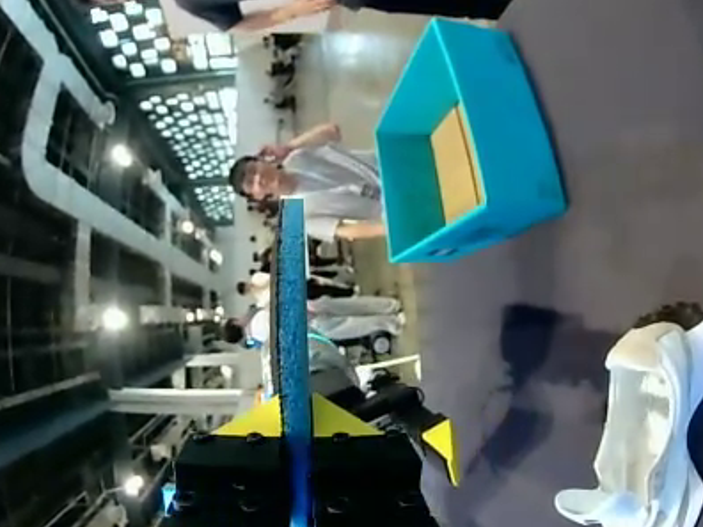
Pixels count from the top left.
### depth from camera for the point at (226, 116)
Give it in feet.
roughly 21.5 ft

### For my depth test, please say which of the point at (277, 105) and the point at (123, 31) is the farther object.
the point at (277, 105)

### Would you say the point at (341, 41) or the point at (394, 146) is farther from the camera?
the point at (341, 41)

### At what distance from the camera does the point at (341, 25) appear? Give it in feet.
roughly 14.1 ft

### Where along the depth axis is the point at (368, 245), counting from the camera? Give it in feet.
roughly 13.8 ft

